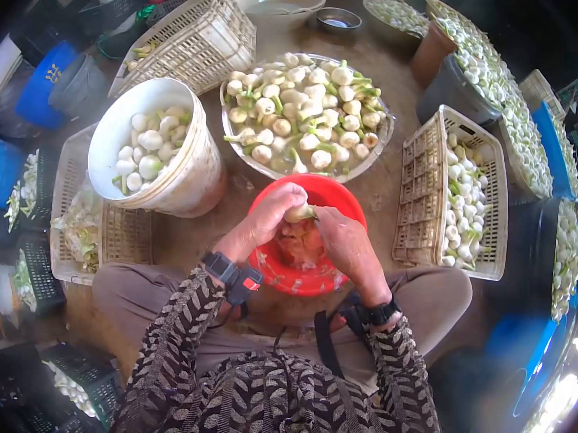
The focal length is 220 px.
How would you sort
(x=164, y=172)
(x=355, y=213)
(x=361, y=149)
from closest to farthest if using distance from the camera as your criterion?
(x=164, y=172), (x=355, y=213), (x=361, y=149)

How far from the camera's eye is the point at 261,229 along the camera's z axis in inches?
13.55

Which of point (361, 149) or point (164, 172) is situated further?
point (361, 149)

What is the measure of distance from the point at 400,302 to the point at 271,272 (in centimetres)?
30.9

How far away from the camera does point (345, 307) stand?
13.14 inches

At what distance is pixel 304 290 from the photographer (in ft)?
1.590

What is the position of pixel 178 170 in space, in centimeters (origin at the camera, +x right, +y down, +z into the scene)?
(-21.3, -9.0, 38.4)

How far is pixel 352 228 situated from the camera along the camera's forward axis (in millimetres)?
322

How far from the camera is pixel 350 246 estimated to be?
31.2cm

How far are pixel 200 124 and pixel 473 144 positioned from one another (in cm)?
94.9

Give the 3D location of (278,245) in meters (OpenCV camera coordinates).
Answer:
(-0.033, 0.092, 0.704)

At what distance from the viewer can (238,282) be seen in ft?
1.078

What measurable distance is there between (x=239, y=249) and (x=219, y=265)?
1.58 inches

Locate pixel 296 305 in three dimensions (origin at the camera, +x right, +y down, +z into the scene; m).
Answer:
(0.024, 0.300, 0.704)

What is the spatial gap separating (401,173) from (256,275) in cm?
73.5

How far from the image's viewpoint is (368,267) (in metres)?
0.312

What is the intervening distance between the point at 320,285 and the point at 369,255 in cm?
21.7

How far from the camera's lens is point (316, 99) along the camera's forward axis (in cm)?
53.7

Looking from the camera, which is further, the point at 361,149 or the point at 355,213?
the point at 361,149

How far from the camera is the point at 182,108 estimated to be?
0.510 m

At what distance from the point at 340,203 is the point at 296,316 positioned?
41.2 centimetres

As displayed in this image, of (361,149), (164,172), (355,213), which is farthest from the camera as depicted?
(361,149)
